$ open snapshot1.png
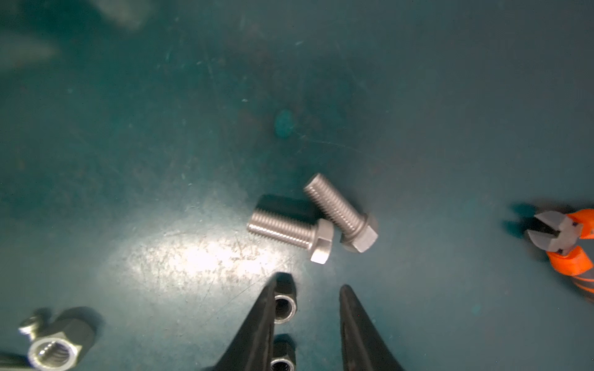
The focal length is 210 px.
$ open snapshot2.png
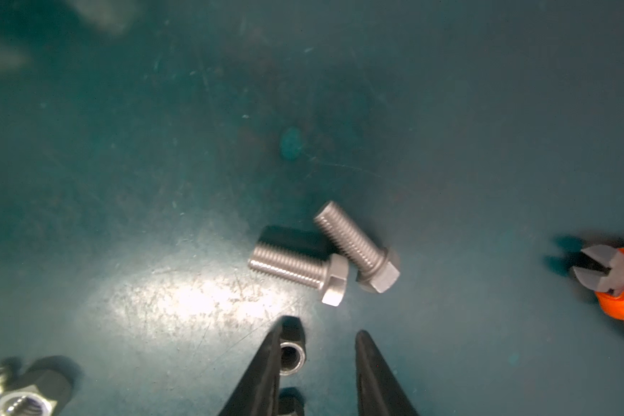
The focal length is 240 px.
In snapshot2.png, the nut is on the left.
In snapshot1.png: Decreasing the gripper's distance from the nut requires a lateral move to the left.
